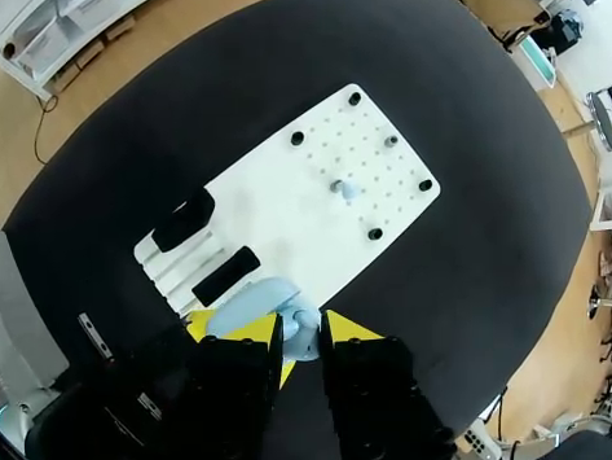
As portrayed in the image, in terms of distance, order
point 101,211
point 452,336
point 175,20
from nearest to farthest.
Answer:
point 101,211 < point 452,336 < point 175,20

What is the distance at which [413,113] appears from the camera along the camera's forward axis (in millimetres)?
288

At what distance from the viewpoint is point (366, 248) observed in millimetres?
265

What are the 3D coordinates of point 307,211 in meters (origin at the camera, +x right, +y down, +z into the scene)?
(0.001, -0.017, 0.258)

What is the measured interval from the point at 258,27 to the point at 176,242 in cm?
27.2

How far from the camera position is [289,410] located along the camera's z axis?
0.822ft

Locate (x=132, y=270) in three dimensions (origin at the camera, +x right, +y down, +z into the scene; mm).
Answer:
(-177, 43, 238)

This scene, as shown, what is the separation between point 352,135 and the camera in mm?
270

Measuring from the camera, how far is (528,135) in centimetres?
31.9

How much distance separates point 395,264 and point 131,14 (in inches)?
66.99

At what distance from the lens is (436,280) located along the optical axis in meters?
0.280

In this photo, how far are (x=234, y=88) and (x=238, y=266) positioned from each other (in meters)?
0.188

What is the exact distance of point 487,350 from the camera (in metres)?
0.288

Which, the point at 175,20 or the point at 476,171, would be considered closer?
the point at 476,171

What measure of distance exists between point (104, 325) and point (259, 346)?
26.3cm

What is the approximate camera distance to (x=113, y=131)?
0.790 ft

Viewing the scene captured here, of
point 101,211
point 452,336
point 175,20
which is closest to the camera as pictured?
point 101,211

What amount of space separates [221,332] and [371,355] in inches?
2.34

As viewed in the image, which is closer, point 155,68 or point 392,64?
point 155,68

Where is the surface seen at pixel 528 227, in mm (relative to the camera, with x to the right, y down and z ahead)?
(328, 1, 307)

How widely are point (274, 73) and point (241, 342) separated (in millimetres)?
281

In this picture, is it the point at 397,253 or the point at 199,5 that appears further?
the point at 199,5

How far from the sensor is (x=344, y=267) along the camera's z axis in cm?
26.0
